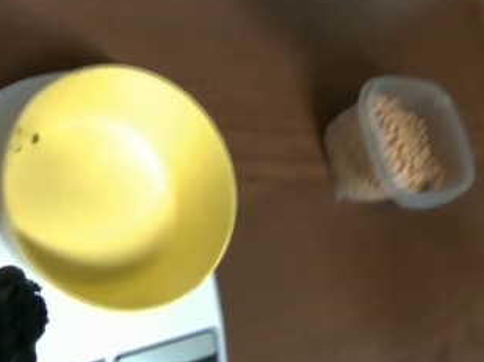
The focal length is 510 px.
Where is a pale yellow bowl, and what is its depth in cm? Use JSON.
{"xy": [118, 174], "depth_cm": 28.5}
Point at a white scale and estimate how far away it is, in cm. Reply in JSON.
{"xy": [146, 356], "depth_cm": 28.2}
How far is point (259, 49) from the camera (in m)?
0.477
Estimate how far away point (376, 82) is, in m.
0.466
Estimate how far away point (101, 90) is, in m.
0.257
